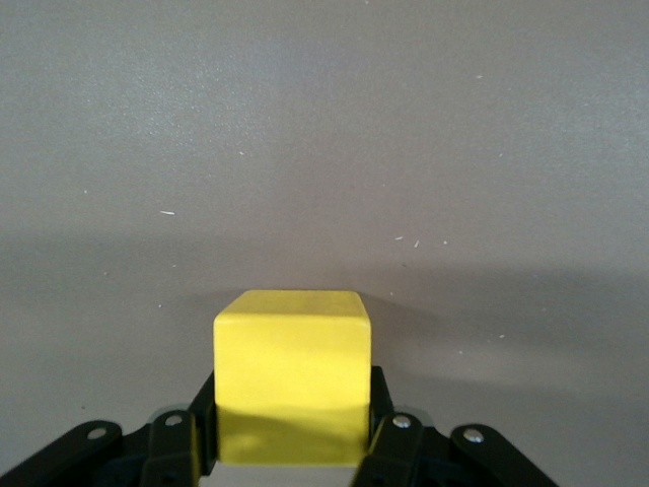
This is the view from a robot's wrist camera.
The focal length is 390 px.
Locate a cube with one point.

(292,376)

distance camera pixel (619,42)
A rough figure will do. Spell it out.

fifteen centimetres

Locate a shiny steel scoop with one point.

can't see any shiny steel scoop

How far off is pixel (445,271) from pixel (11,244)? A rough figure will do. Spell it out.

twenty centimetres

